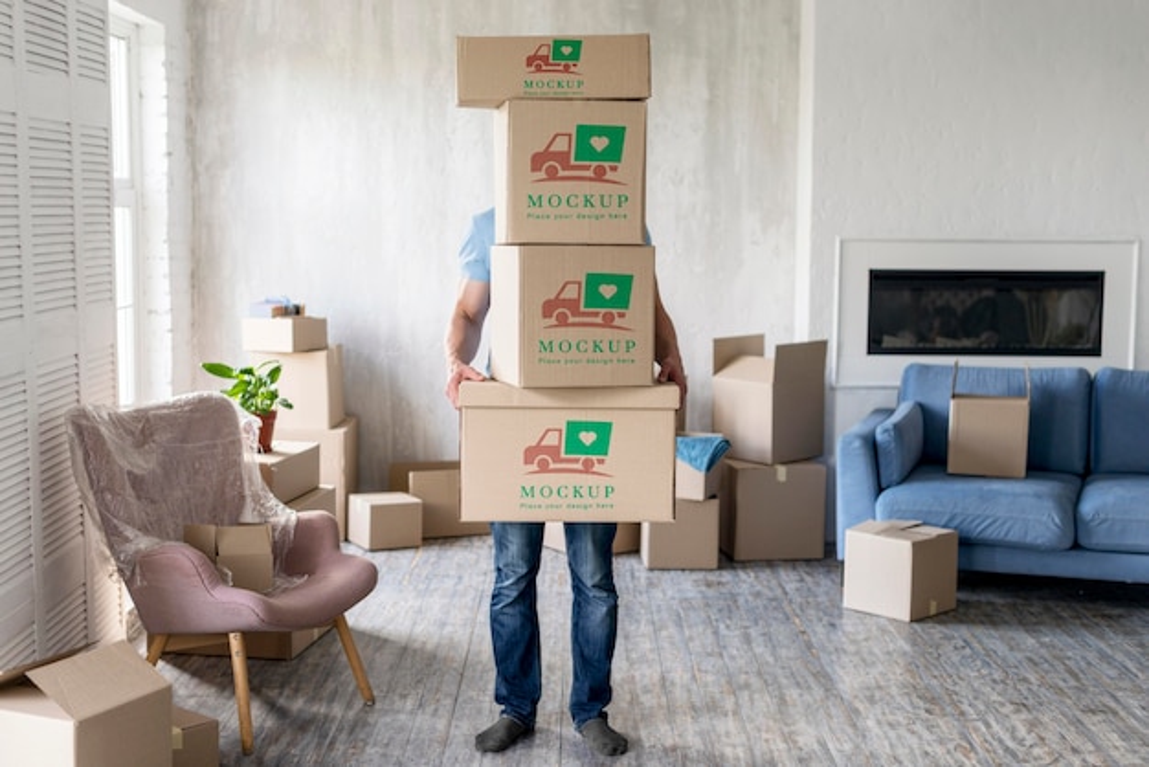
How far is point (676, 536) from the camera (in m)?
5.289
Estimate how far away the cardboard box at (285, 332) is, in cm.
554.7
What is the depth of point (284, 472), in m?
4.629
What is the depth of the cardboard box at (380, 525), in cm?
559.8
